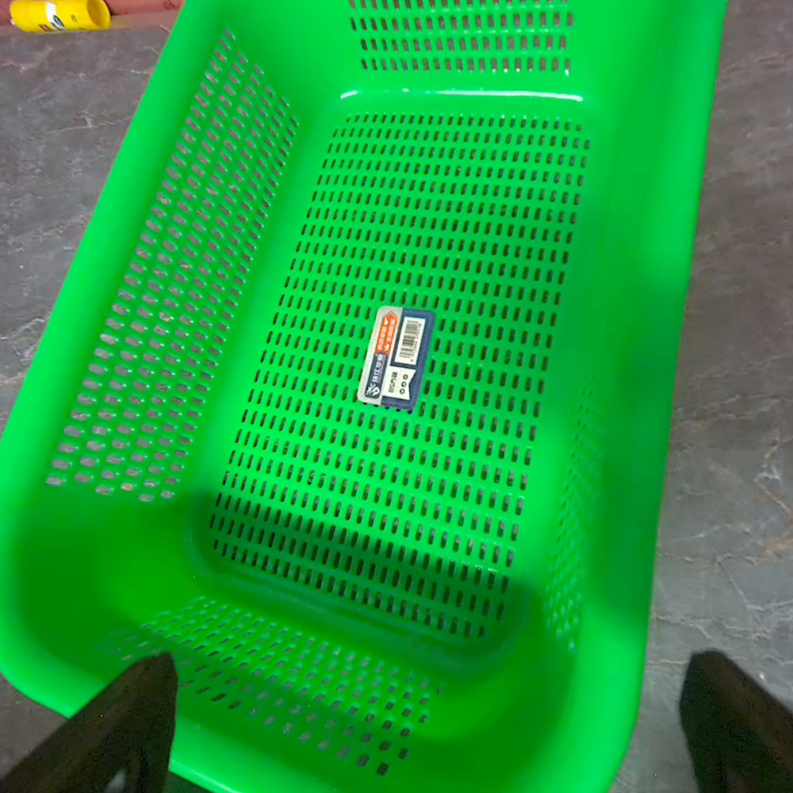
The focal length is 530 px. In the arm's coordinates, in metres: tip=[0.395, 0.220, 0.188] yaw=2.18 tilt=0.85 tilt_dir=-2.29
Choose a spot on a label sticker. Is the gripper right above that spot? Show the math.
Label sticker: pixel (394, 358)
Going straight down, the gripper lands at: (515, 633)
Offset right in the picture ~ -0.062 m
Offset up in the picture ~ 0.133 m
Picture right, in the arm's axes = (cos(yaw), sin(yaw)) = (cos(2.18), sin(2.18)) = (-0.572, 0.820)
Picture up, in the arm's axes = (-sin(yaw), cos(yaw)) = (-0.820, -0.572)
Move = offset right * picture right + offset up * picture up = -0.062 * (-0.572, 0.820) + 0.133 * (-0.820, -0.572) = (-0.074, -0.127) m
Goal = tip + move = (0.395, 0.220) + (-0.074, -0.127) = (0.321, 0.093) m
Distance to move = sqrt((-0.074)**2 + (-0.127)**2) = 0.147 m
Lined up (within 0.02 m)? 0.147 >= 0.02, so no
